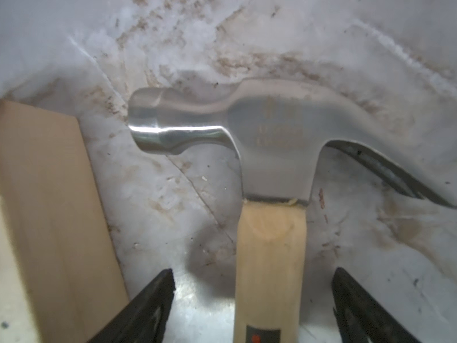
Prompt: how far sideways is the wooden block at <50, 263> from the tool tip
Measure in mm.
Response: 83 millimetres to the left

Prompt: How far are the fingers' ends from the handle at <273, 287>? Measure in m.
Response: 0.025 metres

